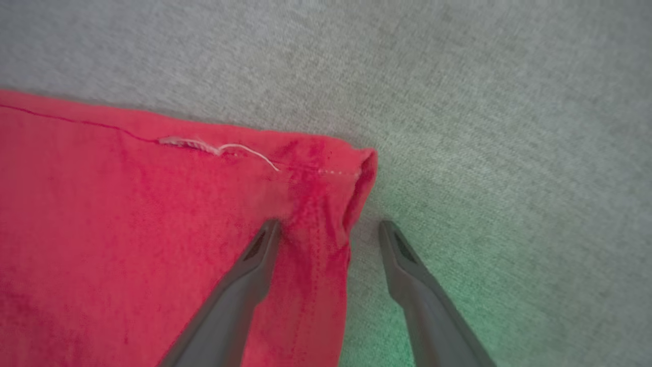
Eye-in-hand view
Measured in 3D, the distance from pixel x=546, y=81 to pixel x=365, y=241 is 10 centimeters.
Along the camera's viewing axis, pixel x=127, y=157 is 12 centimeters out.
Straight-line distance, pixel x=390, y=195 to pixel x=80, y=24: 18 centimeters.
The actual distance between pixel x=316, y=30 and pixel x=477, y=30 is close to 7 centimeters.
